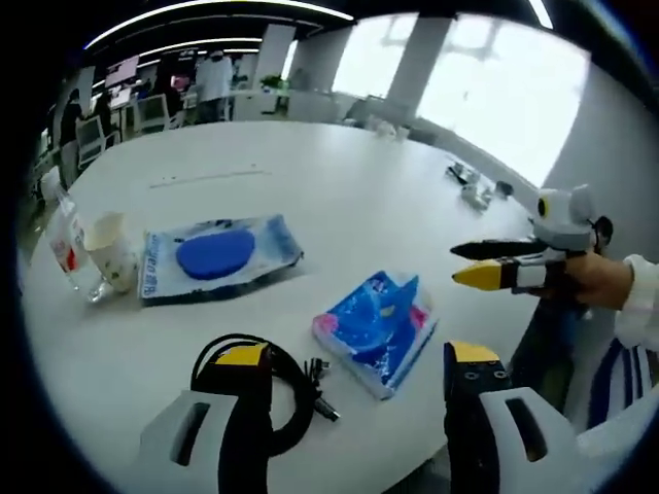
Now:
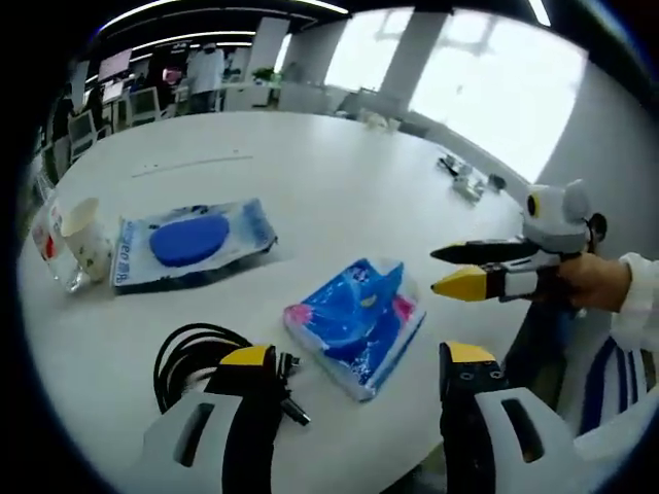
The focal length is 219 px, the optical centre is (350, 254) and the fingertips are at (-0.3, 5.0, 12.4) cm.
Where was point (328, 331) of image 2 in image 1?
[355, 338]
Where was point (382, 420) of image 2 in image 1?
[400, 416]
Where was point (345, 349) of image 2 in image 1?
[368, 354]
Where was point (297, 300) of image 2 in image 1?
[323, 310]
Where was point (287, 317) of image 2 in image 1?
[316, 326]
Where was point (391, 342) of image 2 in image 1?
[408, 347]
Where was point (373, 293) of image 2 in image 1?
[391, 304]
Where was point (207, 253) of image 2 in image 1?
[235, 267]
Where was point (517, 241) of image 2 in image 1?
[528, 240]
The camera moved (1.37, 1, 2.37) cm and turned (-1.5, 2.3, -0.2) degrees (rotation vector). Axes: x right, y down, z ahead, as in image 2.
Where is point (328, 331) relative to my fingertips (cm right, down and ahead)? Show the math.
In image 1: (355, 338)
Lens distortion: small
Corrected for the turn = (355, 338) rotated by (1.5, -2.3, 0.2) degrees = (346, 331)
Shift in x = 346 - 328 = 18 px
Pixels from centre = 346 - 350 = -4 px
Depth = (focal length * move right - pixels from centre * move ahead) / shift = (219 * 1.37 - (-4) * 2.37) / 18 = (300.03 - (-9.48)) / 18 = 309.51 / 18 = 17.2 cm
Right of the camera ~ -1.8 cm
Down from the camera ~ 6.4 cm
Offset = (right, down, depth) - fingertips = (-1.8, 6.4, 17.2) - (-0.3, 5.0, 12.4) = (-1.5, 1.4, 4.8) cm
Between the fingers? no
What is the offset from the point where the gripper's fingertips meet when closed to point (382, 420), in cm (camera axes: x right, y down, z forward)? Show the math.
In image 1: (400, 416)
Lens distortion: too large to triangulate
Estimated depth ~ 14.8 cm
Right of the camera ~ 2.7 cm
Down from the camera ~ 14.4 cm
Offset = (right, down, depth) - fingertips = (2.7, 14.4, 14.8) - (-0.3, 5.0, 12.4) = (3.0, 9.4, 2.4) cm
Between the fingers? no
